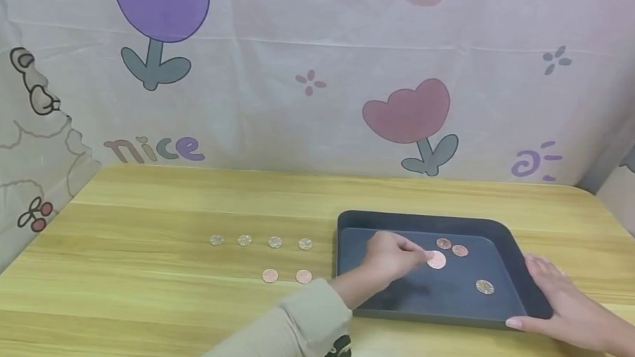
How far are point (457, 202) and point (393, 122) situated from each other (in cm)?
19.6

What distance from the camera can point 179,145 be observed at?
0.655 m

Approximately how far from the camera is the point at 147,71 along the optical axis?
21.23 inches

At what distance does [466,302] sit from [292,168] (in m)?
0.396

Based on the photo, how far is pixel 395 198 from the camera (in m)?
0.618

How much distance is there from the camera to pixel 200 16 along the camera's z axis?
1.550 ft

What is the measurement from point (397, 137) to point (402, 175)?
111 millimetres

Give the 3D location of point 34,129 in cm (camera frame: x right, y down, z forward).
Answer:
(-46.6, -8.9, 51.8)

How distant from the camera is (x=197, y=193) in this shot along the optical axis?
2.051ft

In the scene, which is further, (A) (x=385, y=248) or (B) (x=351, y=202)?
(B) (x=351, y=202)

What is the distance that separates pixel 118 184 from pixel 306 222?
0.385 m

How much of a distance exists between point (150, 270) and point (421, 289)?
1.304 ft

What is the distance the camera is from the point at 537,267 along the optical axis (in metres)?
0.476

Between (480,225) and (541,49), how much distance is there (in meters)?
0.320

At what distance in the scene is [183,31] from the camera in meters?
0.490

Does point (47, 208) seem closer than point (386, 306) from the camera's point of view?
No

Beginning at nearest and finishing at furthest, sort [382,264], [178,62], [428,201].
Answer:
[382,264], [178,62], [428,201]

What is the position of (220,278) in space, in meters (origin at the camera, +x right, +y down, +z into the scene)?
(-0.142, 0.162, 0.481)

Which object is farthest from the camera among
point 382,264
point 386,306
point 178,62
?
point 178,62

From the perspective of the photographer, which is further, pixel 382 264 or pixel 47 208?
pixel 47 208

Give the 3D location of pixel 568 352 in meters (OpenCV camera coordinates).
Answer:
(0.307, 0.237, 0.429)

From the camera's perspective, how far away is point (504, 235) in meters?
0.574

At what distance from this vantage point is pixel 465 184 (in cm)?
68.1
